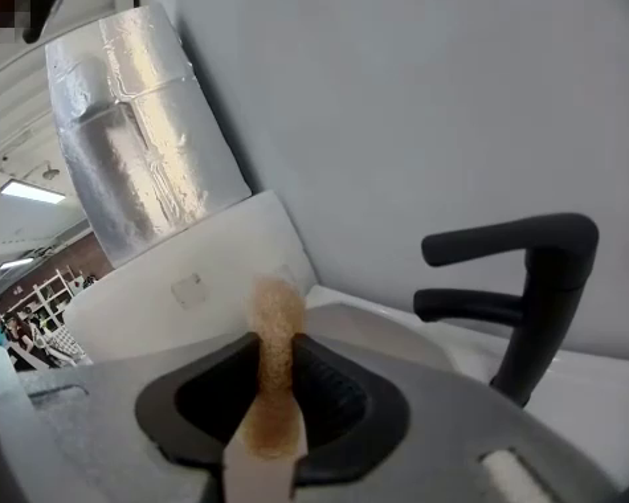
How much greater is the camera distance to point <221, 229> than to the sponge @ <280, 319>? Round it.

0.24 m more distance.

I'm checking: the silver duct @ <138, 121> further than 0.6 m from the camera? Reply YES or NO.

NO.

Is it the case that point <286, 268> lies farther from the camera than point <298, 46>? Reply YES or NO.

YES.

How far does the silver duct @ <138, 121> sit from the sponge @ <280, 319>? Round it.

Around 0.50 m, point to point.

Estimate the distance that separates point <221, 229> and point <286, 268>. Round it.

Roughly 0.16 m in a straight line.

